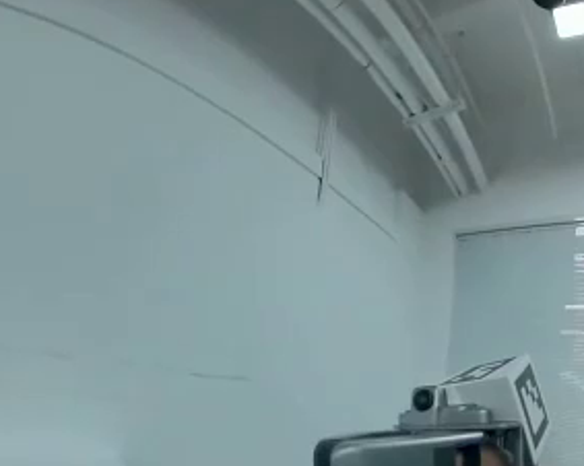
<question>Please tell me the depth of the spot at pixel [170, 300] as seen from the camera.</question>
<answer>Around 1.02 m.</answer>
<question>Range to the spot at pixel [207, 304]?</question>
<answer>Around 1.12 m.</answer>
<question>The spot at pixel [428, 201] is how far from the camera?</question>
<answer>Around 2.85 m.</answer>
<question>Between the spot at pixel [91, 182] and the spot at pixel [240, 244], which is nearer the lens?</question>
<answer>The spot at pixel [91, 182].</answer>
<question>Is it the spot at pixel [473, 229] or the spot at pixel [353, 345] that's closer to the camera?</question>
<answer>The spot at pixel [353, 345].</answer>
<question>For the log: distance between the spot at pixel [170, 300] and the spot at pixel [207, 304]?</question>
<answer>Around 0.15 m.</answer>
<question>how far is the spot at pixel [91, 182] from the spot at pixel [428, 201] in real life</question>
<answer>Around 2.68 m.</answer>
